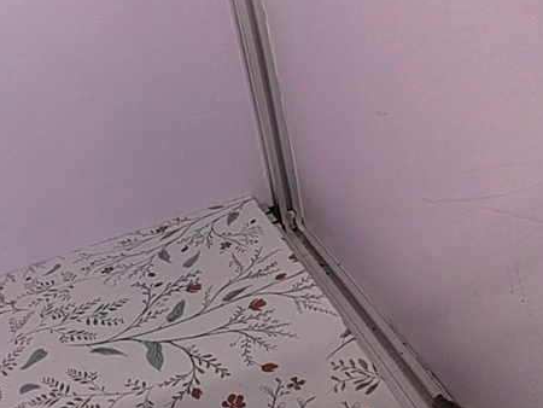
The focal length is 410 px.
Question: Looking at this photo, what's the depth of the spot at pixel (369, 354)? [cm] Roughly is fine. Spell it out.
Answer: Twenty-eight centimetres

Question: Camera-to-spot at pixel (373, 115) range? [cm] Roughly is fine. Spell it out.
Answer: Twenty-nine centimetres

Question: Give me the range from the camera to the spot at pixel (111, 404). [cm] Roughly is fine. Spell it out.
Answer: Twenty-seven centimetres

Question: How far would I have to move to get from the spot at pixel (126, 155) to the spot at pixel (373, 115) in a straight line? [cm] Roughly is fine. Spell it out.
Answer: Thirty-two centimetres

